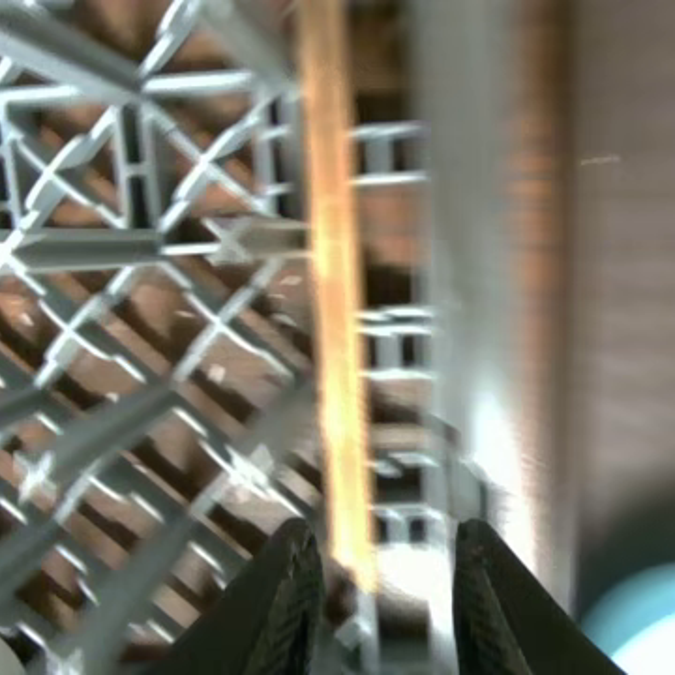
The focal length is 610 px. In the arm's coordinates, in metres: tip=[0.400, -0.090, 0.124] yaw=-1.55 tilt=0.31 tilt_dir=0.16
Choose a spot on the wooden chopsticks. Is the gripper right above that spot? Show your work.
Wooden chopsticks: pixel (334, 338)
Spot straight below the gripper: (387, 387)
Gap right in the picture ≈ -0.018 m
Gap up in the picture ≈ 0.017 m
Picture right, in the arm's axes = (cos(yaw), sin(yaw)) = (cos(-1.55), sin(-1.55)) = (0.021, -1.000)
Picture up, in the arm's axes = (-sin(yaw), cos(yaw)) = (1.000, 0.021)
Move = gap right × picture right + gap up × picture up = -0.018 × (0.021, -1.000) + 0.017 × (1.000, 0.021) = (0.017, 0.018) m
Goal = tip + move = (0.400, -0.090) + (0.017, 0.018) = (0.417, -0.072) m
Length of the move = √(0.017² + 0.018²) = 0.025 m
Lined up (within 0.02 m)? 0.025 ≥ 0.02, so no
